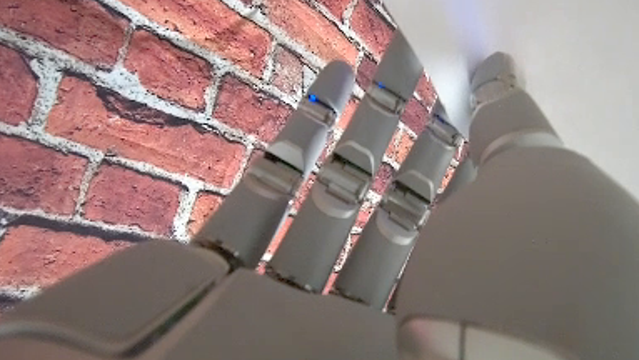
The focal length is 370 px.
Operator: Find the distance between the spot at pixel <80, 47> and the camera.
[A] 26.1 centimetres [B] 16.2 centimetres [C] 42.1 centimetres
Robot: [C]
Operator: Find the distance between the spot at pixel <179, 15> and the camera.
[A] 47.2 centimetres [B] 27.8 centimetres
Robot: [A]
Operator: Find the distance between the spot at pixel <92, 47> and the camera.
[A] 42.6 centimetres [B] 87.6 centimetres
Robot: [A]
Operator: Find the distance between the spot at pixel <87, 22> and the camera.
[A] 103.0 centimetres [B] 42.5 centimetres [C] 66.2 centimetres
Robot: [B]
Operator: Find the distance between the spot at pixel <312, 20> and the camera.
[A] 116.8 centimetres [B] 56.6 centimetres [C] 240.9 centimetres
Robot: [B]
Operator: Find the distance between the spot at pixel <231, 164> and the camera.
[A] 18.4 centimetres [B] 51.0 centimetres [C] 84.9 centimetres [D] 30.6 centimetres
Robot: [B]
